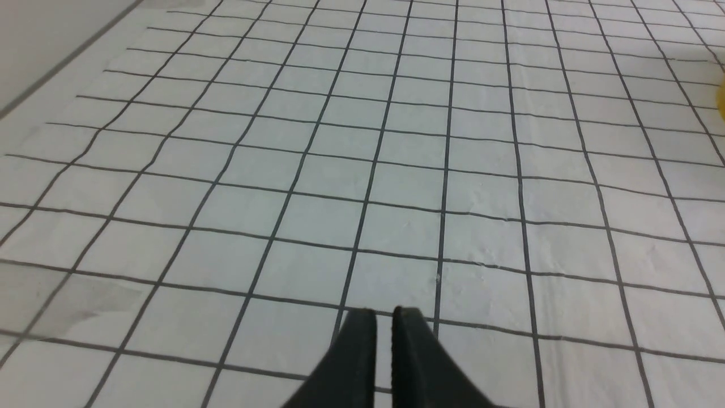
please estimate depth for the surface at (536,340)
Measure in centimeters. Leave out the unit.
25.5

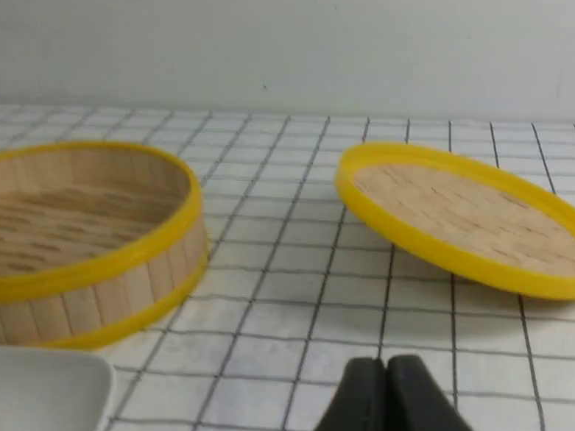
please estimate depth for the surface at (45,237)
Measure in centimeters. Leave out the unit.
53.3

